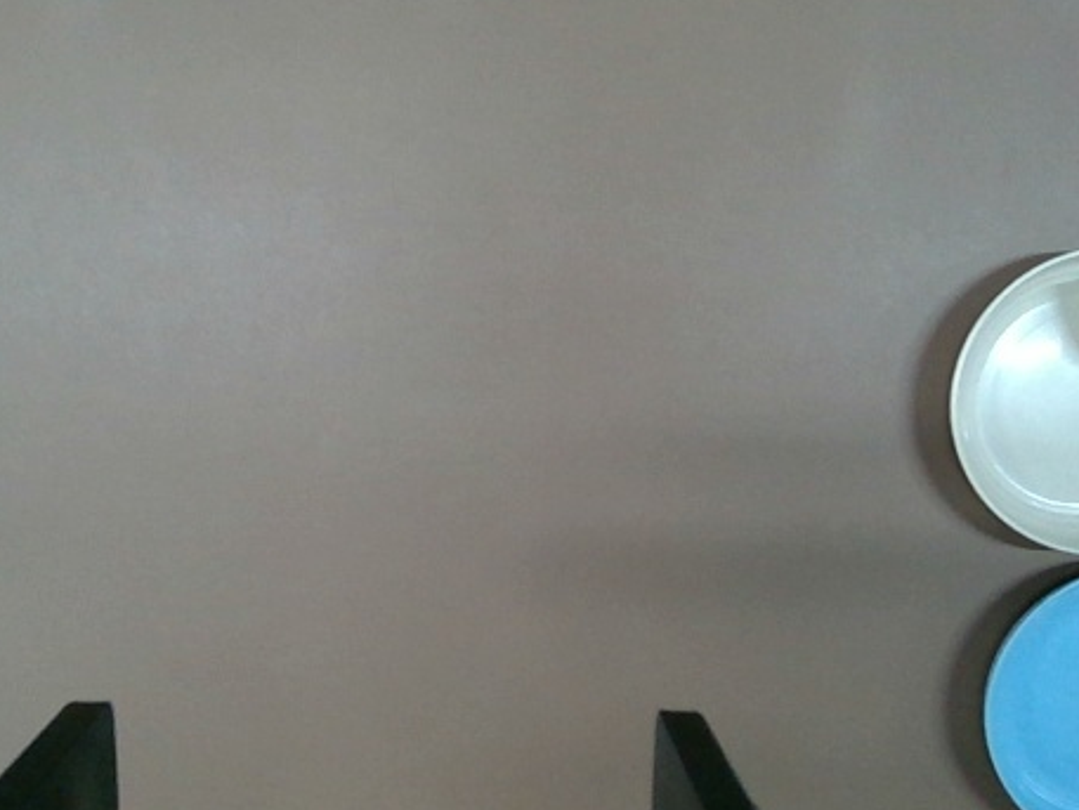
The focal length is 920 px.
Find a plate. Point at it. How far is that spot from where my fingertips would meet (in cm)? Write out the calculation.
Where the fingertips would meet: at (386, 755), depth ≈ 16.4 cm
Plate: at (1075, 435), depth ≈ 59.5 cm
Ahead = object depth − fingertip depth = 59.5 − 16.4 = 43.1 cm
Right of the fingertips ≈ 42.4 cm
Down from the fingertips ≈ -4.5 cm
Distance = √(ahead² + right² + down²) = √(43.1² + 42.4² + (-4.5)²) = 60.6 cm
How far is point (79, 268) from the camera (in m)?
0.612
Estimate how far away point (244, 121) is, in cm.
60.1
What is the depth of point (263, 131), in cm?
60.2
